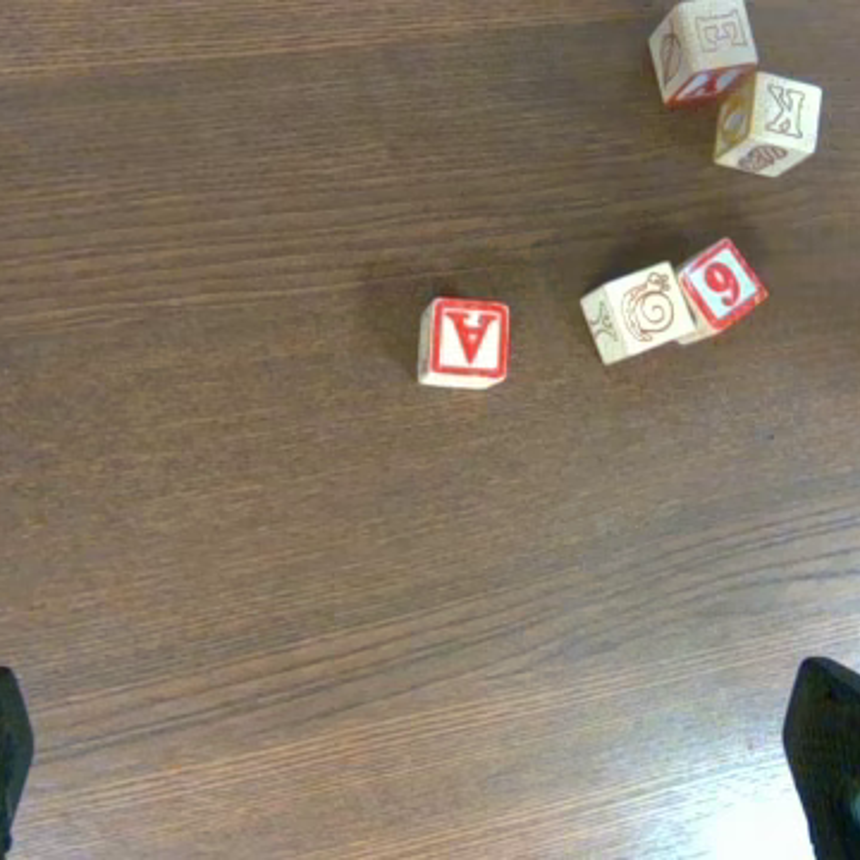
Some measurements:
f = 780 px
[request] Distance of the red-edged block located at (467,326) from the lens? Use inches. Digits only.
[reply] 11.6
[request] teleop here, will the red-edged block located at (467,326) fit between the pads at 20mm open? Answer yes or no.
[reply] No
